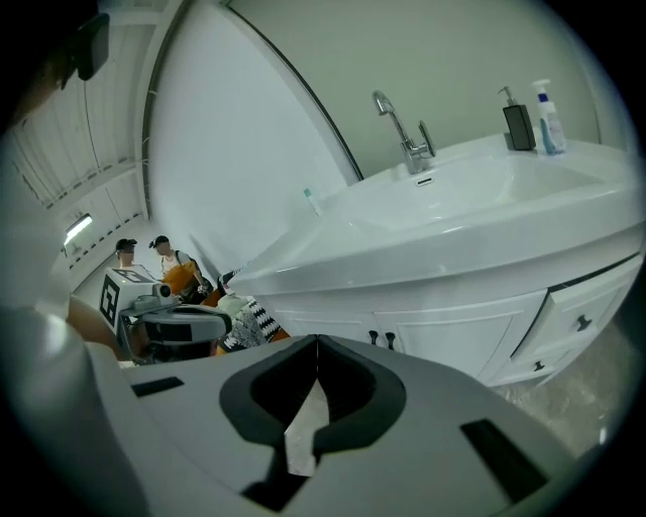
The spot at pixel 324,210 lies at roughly sixty-one centimetres from the camera.
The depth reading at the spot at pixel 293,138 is fifty-four centimetres.
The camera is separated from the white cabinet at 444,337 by twenty-one centimetres.
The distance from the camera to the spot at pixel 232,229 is one hundred eight centimetres.
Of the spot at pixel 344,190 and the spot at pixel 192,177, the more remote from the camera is the spot at pixel 192,177.
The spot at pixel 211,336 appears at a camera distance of thirteen centimetres.
